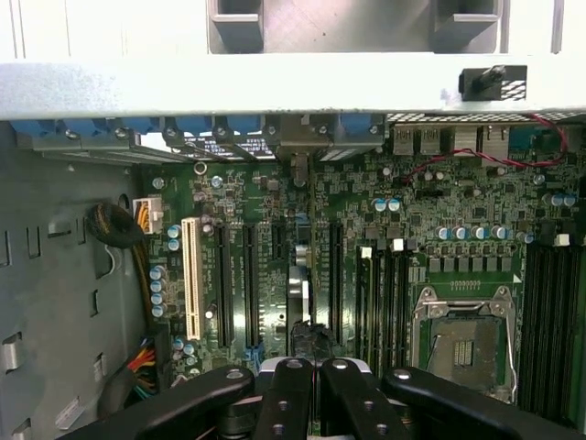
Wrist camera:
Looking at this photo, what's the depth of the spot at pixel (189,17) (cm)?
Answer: about 26.1cm
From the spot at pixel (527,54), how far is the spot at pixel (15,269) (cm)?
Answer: about 20.0cm
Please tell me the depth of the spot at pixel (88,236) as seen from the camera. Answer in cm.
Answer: about 20.0cm
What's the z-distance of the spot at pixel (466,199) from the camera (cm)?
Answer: about 25.7cm
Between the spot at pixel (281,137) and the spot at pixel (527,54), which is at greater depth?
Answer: the spot at pixel (281,137)
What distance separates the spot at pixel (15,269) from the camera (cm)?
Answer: about 14.7cm
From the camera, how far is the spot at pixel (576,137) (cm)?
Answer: about 22.7cm
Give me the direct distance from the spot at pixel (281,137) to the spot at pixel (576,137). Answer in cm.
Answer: about 20.3cm
